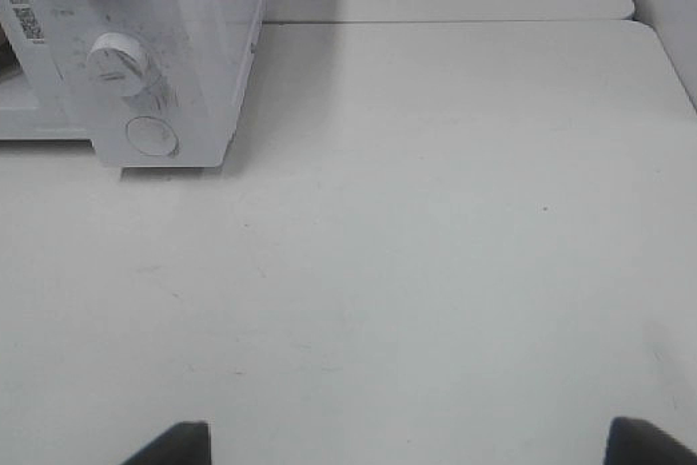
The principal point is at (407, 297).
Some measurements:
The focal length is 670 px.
Q: Output the position of the round button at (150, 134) relative to the camera: x, y, z in centimetres, axes x forward, y right, z down.
A: (49.0, -18.8, -11.7)
